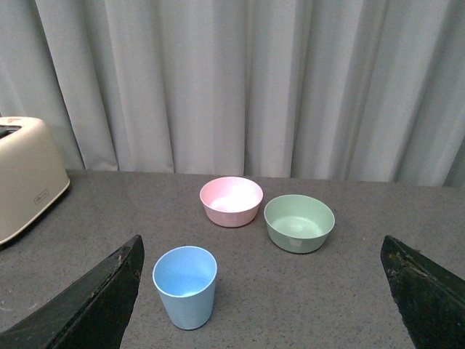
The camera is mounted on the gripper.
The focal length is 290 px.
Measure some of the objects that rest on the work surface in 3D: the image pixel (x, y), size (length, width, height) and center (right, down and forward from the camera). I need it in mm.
blue cup: [184, 278], [76, 75, 81], [-58, 150, 367] mm

